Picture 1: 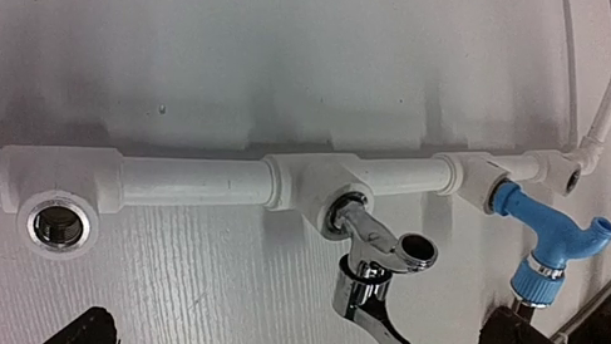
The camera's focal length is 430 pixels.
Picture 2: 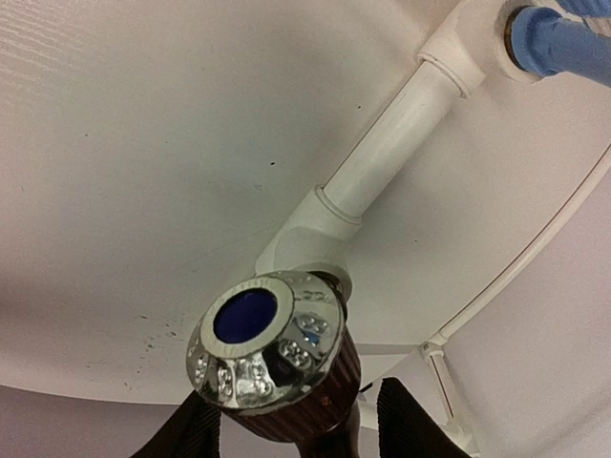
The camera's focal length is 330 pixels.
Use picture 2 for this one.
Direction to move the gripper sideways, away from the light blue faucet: left.
